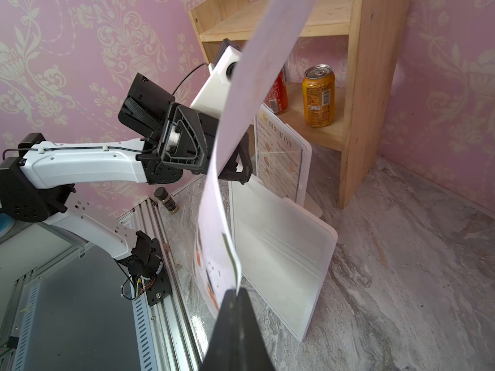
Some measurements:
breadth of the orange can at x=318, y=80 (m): 0.06
